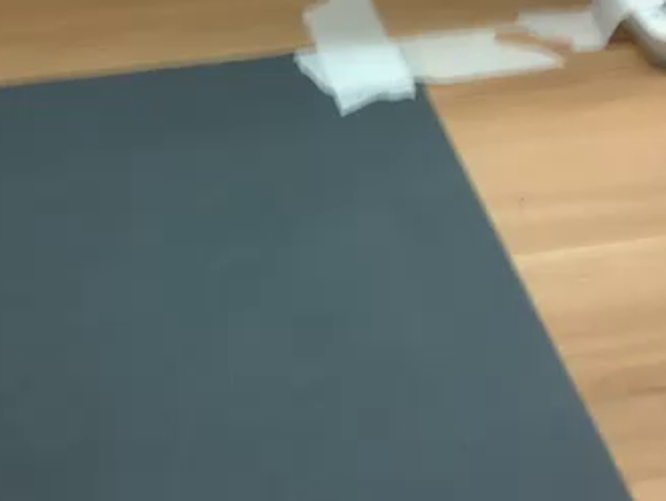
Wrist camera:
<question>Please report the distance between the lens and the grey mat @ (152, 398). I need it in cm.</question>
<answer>Around 34.2 cm.</answer>
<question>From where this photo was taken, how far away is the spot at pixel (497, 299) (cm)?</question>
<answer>37.6 cm.</answer>
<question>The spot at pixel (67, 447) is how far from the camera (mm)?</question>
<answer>Somewhere near 329 mm.</answer>
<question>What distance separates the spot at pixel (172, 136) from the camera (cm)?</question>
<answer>Roughly 43.9 cm from the viewpoint.</answer>
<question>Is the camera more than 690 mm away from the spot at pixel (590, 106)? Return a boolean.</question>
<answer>false</answer>
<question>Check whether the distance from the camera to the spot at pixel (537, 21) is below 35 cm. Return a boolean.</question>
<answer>false</answer>
